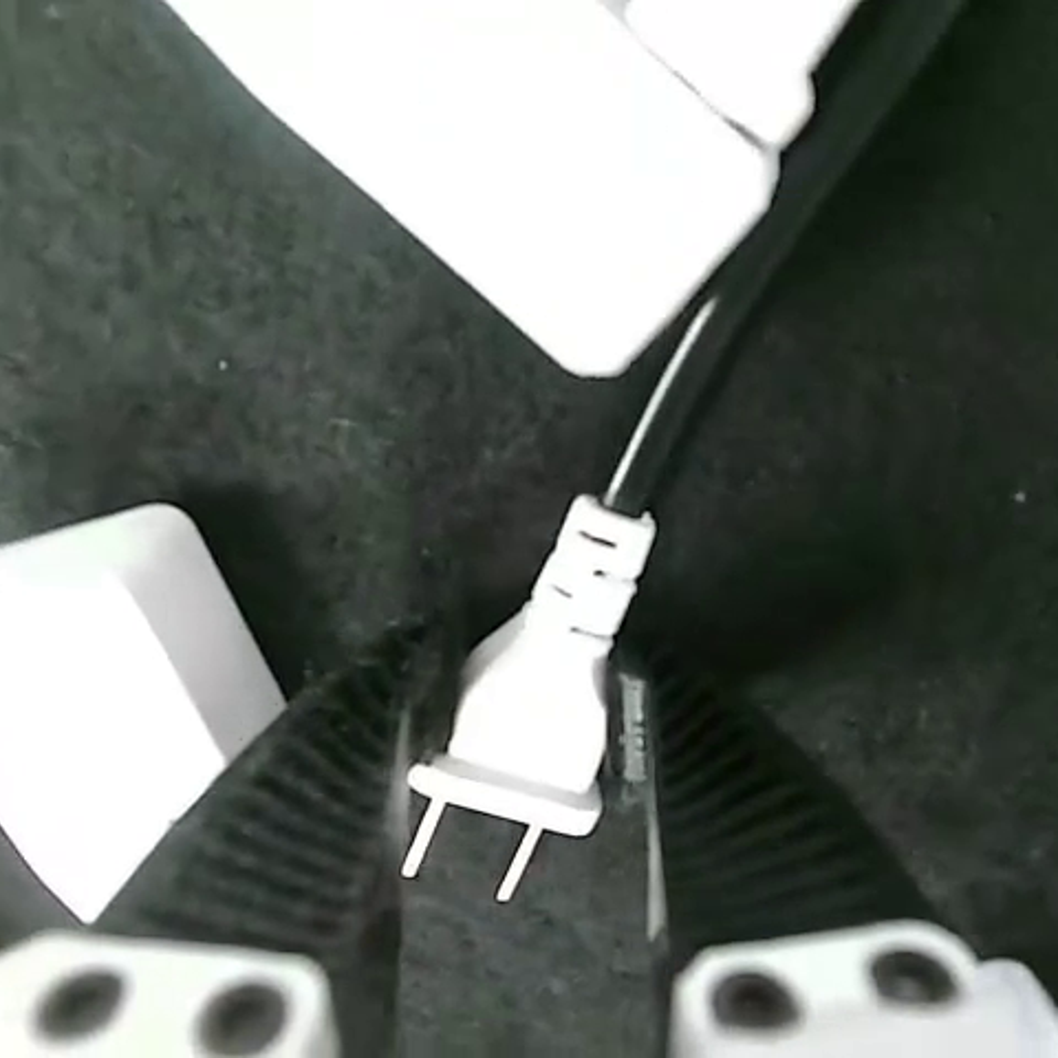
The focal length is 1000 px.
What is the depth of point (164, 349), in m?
0.113
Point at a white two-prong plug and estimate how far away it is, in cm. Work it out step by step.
Position in the image: (534, 719)
Endpoints: (500, 815), (589, 497)
Size in pixels = sqrt((589 - 500)**2 + (815 - 497)**2) = 330 px
Actual size ~ 3.8 cm
Distance from the camera = focal length * actual size / size in pixels = 1000 * 3.8 / 330 = 11.5 cm
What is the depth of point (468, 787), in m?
0.114
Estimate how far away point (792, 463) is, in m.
0.104
